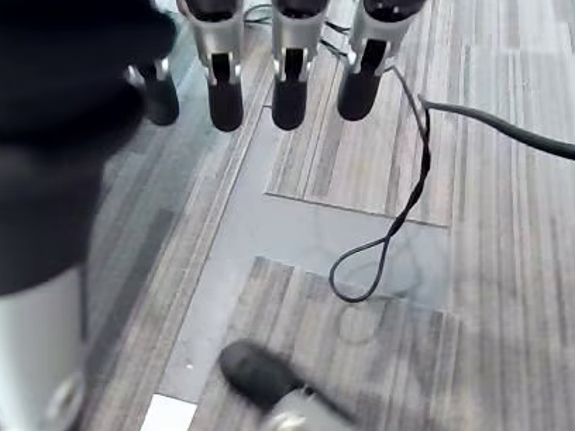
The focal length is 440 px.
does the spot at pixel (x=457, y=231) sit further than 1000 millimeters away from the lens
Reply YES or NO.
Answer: NO.
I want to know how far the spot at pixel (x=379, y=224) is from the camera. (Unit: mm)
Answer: Around 681 millimeters.
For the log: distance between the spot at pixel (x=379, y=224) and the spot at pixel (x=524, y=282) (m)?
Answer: My estimate is 0.214 meters.
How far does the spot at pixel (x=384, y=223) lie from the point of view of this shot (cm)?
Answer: Around 68.2 centimeters.
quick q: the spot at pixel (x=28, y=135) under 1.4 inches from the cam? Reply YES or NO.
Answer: NO.
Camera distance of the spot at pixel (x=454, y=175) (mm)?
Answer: Maybe 720 millimeters.
